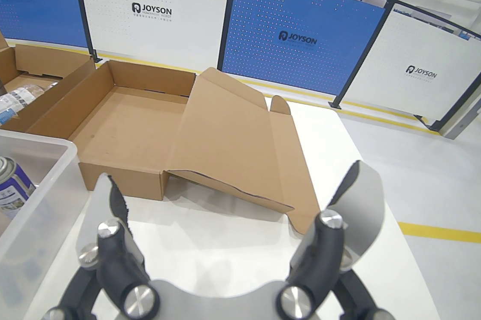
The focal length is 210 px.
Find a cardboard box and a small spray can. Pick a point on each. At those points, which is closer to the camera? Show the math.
Cardboard box: pixel (133, 123), depth ~ 43.1 cm
Small spray can: pixel (0, 178), depth ~ 19.4 cm
Compare the depths: 19.4 < 43.1
Answer: small spray can
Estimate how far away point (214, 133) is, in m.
0.37
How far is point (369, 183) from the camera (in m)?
0.09
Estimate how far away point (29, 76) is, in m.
0.49
